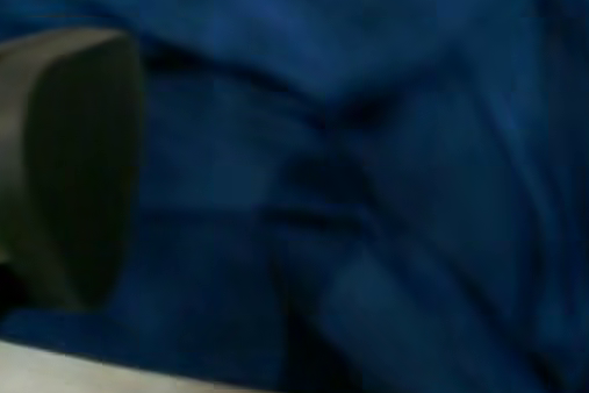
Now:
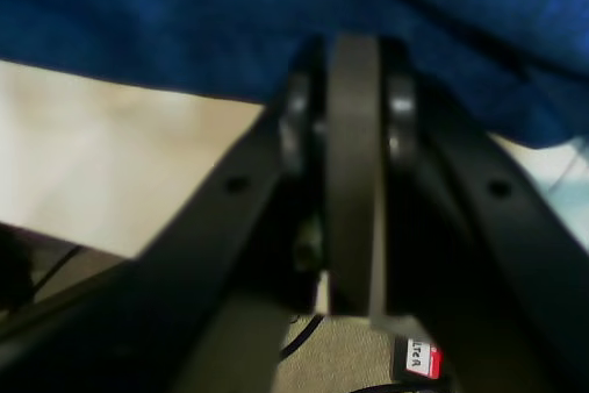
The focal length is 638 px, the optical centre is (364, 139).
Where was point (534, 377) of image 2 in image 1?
on the gripper
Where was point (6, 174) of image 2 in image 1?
out of view
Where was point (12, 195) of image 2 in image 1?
out of view
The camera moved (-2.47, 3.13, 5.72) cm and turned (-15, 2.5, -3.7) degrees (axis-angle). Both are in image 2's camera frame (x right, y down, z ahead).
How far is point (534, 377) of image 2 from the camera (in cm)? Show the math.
In image 1: it moves with the camera, so can't triangulate
Estimated depth ~ 6.1 cm
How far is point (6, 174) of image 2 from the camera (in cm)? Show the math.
In image 1: out of view, so can't triangulate
Estimated depth ~ 20.4 cm
